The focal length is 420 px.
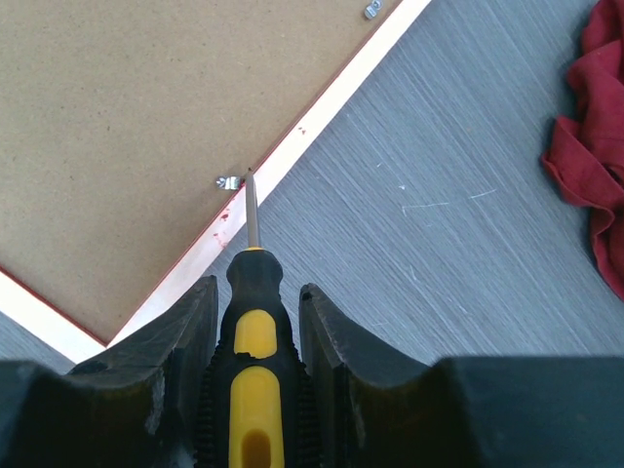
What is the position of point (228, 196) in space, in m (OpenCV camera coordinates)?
(-0.054, -0.024, 0.266)

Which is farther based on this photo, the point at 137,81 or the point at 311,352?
the point at 137,81

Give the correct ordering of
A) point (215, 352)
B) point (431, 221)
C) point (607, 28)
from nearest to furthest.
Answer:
point (215, 352)
point (431, 221)
point (607, 28)

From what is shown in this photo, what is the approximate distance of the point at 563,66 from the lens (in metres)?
0.408

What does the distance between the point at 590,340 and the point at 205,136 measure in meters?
0.404

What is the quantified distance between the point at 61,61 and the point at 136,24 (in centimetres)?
4.8

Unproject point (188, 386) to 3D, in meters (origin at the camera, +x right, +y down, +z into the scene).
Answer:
(-0.027, 0.034, 0.091)

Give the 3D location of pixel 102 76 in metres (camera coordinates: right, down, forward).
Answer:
(-0.120, -0.091, 0.230)

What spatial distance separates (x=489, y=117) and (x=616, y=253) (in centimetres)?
17.4

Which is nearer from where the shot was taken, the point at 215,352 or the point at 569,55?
the point at 215,352

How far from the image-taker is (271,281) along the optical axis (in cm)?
14.0

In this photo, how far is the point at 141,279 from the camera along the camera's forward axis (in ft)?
0.795

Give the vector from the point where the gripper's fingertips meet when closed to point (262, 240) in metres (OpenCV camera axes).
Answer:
(-0.014, -0.016, 0.131)

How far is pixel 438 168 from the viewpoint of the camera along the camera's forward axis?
1.129 feet

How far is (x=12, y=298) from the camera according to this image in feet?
0.664

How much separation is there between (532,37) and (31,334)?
0.451 meters

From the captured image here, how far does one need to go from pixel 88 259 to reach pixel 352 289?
0.178 meters

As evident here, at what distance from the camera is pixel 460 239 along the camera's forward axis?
35.5 centimetres

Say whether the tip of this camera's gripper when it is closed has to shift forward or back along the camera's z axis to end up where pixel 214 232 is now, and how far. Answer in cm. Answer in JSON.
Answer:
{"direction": "forward", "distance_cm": 10.6}

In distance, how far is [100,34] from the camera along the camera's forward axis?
0.753 feet

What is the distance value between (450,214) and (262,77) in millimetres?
184

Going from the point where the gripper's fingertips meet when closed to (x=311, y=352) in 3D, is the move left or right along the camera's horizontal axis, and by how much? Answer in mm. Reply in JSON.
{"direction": "right", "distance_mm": 19}

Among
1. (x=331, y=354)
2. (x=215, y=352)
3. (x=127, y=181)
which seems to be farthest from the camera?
(x=127, y=181)

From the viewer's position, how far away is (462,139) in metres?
0.355

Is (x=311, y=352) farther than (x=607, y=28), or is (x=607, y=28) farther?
(x=607, y=28)

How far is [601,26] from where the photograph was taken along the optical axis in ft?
1.297

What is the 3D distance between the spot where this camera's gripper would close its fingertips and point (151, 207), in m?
0.128
